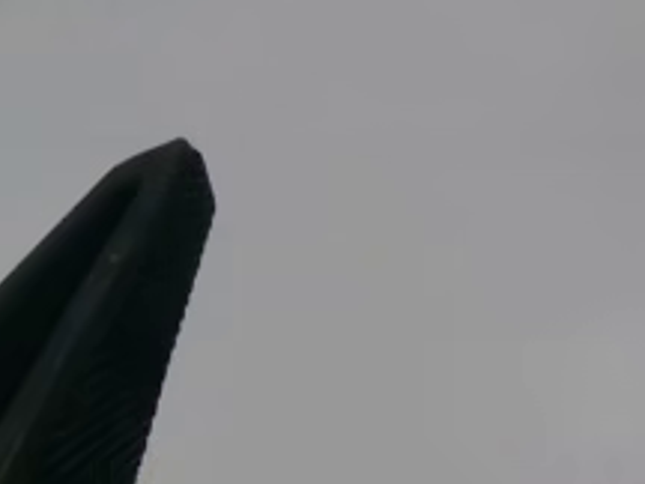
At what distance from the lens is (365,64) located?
1.275ft

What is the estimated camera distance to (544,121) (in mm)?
356

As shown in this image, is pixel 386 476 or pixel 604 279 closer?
pixel 386 476

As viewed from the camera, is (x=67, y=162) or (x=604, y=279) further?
(x=67, y=162)

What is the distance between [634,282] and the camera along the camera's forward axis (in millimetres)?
295

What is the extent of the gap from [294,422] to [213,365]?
3.1 centimetres

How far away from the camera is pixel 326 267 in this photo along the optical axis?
0.311 metres

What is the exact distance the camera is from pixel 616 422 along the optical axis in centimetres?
25.9

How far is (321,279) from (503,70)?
13.0cm

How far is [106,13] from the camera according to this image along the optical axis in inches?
16.76

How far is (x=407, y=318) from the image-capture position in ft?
0.960

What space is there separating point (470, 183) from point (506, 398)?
0.092 metres

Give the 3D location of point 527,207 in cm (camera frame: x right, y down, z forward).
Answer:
(7.0, -1.2, 32.3)

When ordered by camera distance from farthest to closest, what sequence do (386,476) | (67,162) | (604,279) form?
1. (67,162)
2. (604,279)
3. (386,476)

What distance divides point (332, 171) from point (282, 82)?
58 mm

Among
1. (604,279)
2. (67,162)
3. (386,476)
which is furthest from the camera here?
(67,162)

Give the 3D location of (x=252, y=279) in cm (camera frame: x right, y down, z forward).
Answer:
(-2.0, 1.1, 30.9)

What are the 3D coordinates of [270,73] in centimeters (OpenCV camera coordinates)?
(-1.9, -6.6, 38.9)

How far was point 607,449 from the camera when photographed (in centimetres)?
25.3

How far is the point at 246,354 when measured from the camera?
0.289m

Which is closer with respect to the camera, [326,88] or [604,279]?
[604,279]

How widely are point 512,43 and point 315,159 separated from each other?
0.347 feet

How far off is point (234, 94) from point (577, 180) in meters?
0.135
